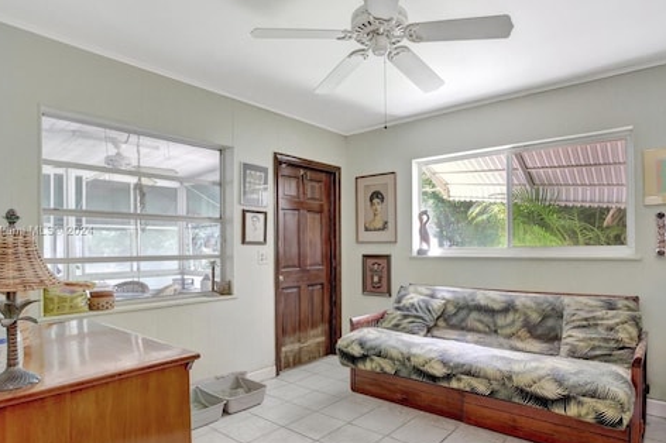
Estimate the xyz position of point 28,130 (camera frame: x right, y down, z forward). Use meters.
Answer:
(-1.80, -0.54, 2.51)

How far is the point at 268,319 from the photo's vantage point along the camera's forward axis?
3777 mm

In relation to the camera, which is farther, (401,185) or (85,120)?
(401,185)

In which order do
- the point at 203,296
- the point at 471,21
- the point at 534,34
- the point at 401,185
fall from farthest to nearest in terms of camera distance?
the point at 401,185, the point at 203,296, the point at 534,34, the point at 471,21

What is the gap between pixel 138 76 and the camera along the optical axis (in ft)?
9.77

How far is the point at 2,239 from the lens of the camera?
1.23 meters

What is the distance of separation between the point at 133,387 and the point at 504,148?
3.32 m

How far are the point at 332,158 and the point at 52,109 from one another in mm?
2582

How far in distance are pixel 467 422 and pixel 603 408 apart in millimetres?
897

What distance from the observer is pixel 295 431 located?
2637 mm

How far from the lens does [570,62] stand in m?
2.73

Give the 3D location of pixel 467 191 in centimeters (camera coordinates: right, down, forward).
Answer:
(135, -30, 380)

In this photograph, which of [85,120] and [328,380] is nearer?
[85,120]

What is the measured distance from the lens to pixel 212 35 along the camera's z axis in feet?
8.35

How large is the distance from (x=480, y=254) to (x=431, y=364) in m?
1.36

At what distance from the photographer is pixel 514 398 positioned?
2.32 m

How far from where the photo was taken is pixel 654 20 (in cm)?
217

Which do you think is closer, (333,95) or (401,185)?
(333,95)

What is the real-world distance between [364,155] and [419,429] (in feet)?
9.57

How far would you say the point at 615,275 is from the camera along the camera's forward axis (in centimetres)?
283

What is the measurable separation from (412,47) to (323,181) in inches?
82.5

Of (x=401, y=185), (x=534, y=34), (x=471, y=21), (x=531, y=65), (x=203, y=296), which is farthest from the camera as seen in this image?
(x=401, y=185)

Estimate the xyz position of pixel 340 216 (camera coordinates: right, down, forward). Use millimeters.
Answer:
(107, -53, 4588)
